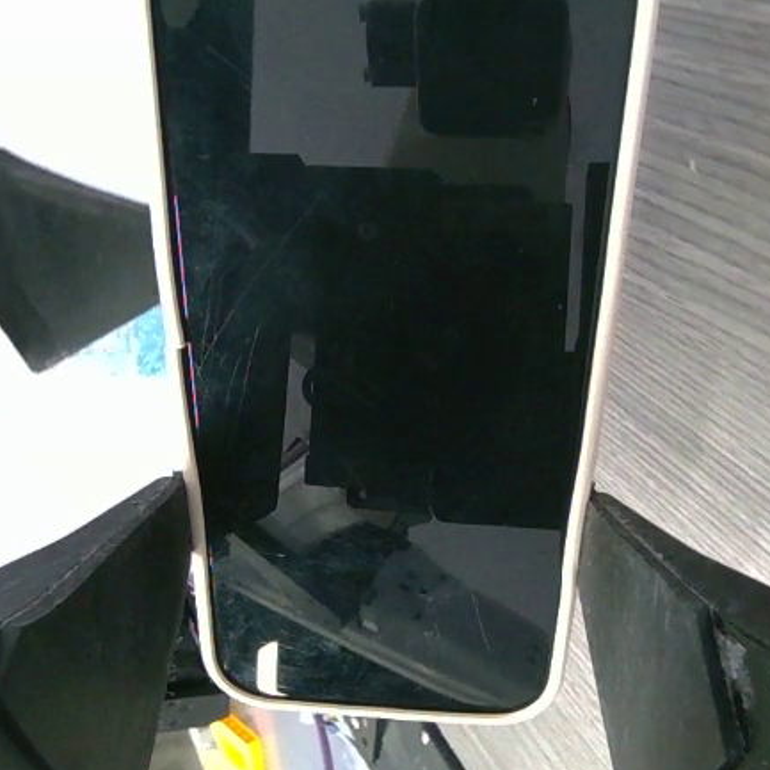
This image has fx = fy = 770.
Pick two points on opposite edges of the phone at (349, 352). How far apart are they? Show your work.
Physical span ≈ 7.1 cm
Opposite edges: (178, 352), (607, 352)
Span in pixels = 607 − 178 = 429 px
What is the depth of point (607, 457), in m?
0.215
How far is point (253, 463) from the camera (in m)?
0.136
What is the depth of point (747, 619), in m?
0.081
